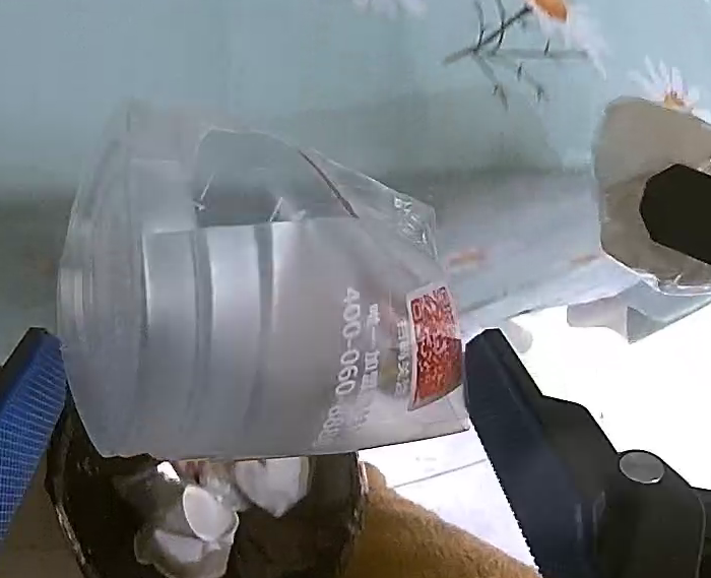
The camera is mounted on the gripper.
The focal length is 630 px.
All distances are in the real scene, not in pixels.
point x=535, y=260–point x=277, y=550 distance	33.2 cm.
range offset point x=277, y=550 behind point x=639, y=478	43.4 cm.
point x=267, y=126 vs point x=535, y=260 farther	Point x=535, y=260.
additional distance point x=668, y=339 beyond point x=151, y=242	134.2 cm.
